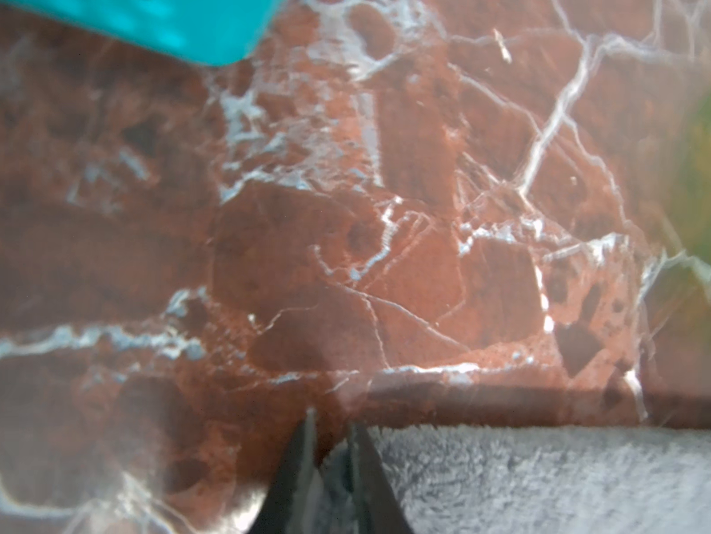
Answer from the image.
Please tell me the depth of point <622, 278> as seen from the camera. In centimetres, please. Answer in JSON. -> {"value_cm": 15.8}
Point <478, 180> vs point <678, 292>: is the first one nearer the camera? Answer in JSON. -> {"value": true}
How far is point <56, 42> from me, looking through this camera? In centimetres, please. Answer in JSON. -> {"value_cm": 7.3}
